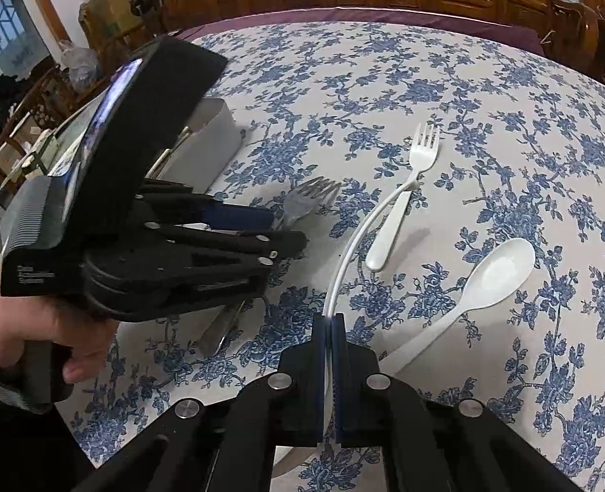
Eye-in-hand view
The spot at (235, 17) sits 48in from the camera.
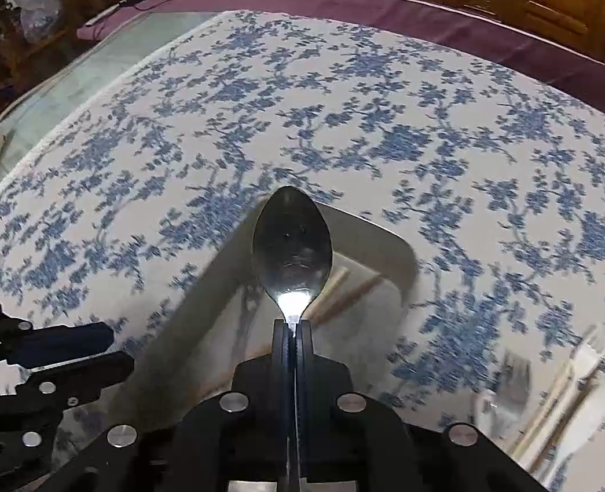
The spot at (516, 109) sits 15in from the camera.
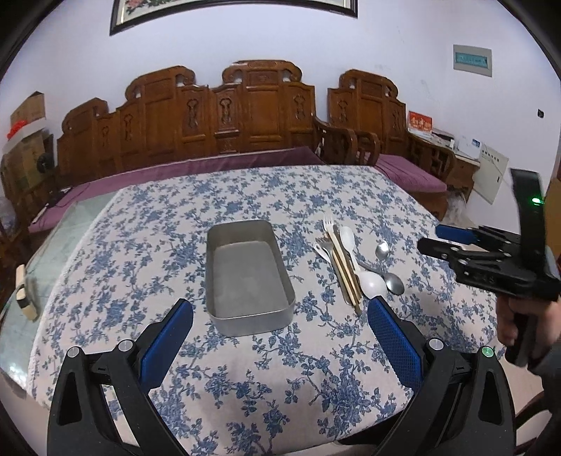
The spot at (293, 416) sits 8in from the camera.
